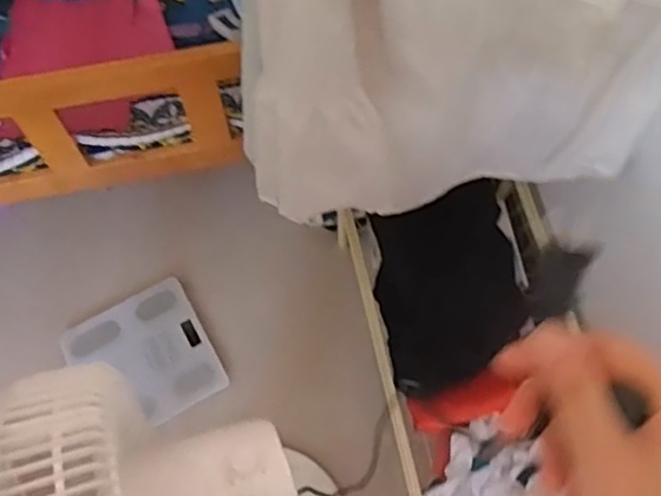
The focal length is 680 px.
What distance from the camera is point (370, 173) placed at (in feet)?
2.629

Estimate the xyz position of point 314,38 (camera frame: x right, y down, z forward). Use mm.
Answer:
(-14, -184, 592)

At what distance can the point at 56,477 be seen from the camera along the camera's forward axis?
0.443 m

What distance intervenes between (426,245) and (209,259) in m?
0.460

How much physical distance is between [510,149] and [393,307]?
0.435m

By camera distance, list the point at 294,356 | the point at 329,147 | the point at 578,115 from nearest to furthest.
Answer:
1. the point at 329,147
2. the point at 578,115
3. the point at 294,356

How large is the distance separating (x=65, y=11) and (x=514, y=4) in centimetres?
86.1

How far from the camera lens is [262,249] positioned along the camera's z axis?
141.2 cm

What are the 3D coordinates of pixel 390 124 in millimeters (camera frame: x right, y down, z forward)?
(63, -131, 713)

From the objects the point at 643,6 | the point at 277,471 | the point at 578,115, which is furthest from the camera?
the point at 578,115

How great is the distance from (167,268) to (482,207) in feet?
2.111

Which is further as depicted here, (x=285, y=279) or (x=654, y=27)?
(x=285, y=279)

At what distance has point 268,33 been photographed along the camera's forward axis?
0.605 meters

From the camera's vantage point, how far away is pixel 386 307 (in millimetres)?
1222

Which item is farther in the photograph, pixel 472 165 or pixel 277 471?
pixel 472 165

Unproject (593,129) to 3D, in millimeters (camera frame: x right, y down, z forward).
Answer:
(319, -144, 817)

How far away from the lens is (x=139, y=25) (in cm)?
114.1

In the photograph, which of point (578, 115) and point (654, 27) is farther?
point (578, 115)

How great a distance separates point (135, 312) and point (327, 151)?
2.474 feet

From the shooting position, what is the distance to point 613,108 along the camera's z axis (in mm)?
784

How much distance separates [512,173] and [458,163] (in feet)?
0.313

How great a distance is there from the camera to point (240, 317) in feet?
4.655

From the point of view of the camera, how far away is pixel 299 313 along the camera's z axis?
1414 mm
